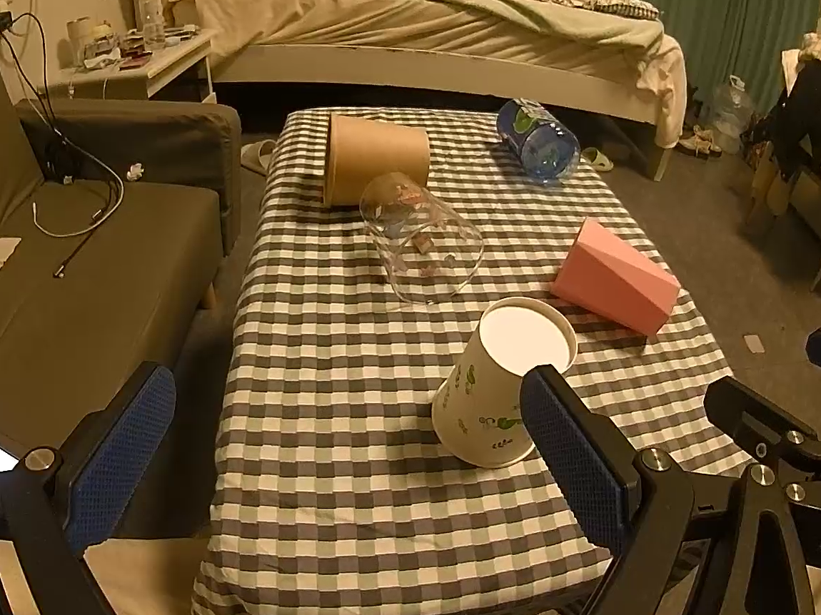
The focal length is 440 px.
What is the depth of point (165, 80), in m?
1.062
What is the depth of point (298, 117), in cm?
57.8
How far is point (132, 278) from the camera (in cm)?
62.6
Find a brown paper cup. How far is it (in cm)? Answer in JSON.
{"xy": [364, 150], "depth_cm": 36.3}
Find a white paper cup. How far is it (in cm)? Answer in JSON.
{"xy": [475, 411], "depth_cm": 20.4}
